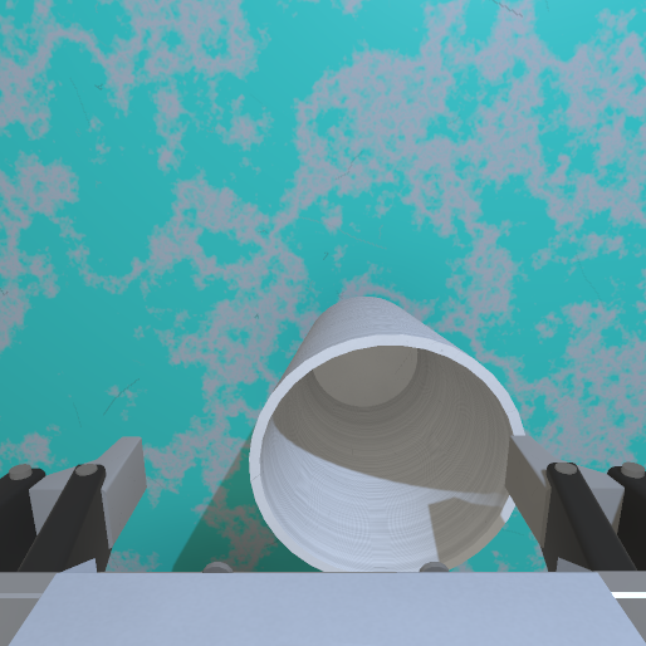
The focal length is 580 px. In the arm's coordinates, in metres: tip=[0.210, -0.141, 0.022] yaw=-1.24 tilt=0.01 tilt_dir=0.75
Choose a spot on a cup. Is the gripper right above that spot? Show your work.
Cup: at (382, 445)
Going straight down, the gripper lands at: (325, 345)
Gap right in the image ~ 0.024 m
Gap up in the image ~ -0.032 m
Image right, in the arm's axes = (cos(yaw), sin(yaw)) = (cos(-1.24), sin(-1.24)) = (0.325, -0.946)
Image up, in the arm's axes = (-sin(yaw), cos(yaw)) = (0.946, 0.325)
Move = gap right * image right + gap up * image up = 0.024 * (0.325, -0.946) + (-0.032) * (0.946, 0.325) = (-0.022, -0.033) m
Target = tip + move = (0.210, -0.141) + (-0.022, -0.033) = (0.188, -0.174) m
Length of the move = sqrt((-0.022)**2 + (-0.033)**2) = 0.040 m
Lined up (within 0.02 m)? 0.040 >= 0.02, so no
